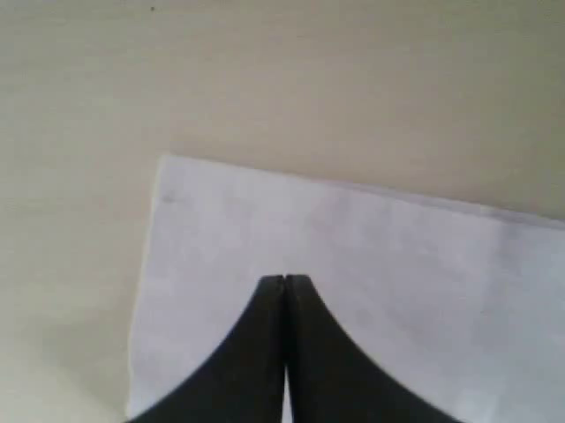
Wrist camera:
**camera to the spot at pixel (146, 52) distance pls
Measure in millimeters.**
183 millimeters

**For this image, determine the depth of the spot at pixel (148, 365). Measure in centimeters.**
18 centimeters

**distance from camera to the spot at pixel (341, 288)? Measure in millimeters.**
175 millimeters

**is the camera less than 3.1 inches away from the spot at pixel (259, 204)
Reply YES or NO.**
NO

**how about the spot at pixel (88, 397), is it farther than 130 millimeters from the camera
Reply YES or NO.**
YES

